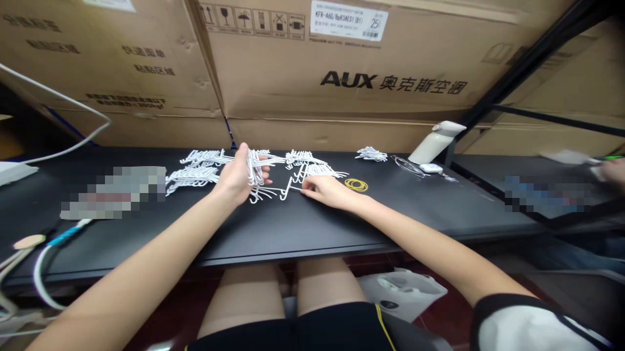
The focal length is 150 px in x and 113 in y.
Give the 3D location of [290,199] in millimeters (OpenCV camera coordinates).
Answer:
(-46, 65, 323)

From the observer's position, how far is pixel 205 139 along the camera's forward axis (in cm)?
45.1

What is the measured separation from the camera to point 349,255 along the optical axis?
0.505m

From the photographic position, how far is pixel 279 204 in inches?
12.35

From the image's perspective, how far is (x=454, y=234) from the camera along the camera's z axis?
298mm

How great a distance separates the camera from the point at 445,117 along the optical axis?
47.3cm

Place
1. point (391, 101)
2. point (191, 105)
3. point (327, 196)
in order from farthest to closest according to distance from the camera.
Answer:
point (391, 101) → point (191, 105) → point (327, 196)

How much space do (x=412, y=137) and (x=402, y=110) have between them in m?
0.143

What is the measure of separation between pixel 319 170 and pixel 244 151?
18.7 centimetres

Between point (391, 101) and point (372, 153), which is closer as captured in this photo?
point (391, 101)

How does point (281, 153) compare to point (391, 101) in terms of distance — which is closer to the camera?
point (391, 101)

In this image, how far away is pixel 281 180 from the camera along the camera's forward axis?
38.4 cm

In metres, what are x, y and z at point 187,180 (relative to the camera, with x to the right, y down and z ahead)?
(-0.267, 0.012, 0.328)

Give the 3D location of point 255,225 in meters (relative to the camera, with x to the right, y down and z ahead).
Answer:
(-0.104, 0.122, 0.284)

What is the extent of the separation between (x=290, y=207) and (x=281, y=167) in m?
0.166

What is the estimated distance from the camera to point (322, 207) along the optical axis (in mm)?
316

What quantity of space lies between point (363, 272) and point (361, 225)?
70.2 cm

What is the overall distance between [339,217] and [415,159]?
1.382ft

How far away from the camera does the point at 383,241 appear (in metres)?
0.280

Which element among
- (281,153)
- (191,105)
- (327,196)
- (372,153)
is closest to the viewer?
(327,196)

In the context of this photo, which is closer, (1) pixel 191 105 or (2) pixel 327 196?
(2) pixel 327 196

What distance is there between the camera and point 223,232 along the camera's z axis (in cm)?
27.4

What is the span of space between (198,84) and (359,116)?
0.401 metres
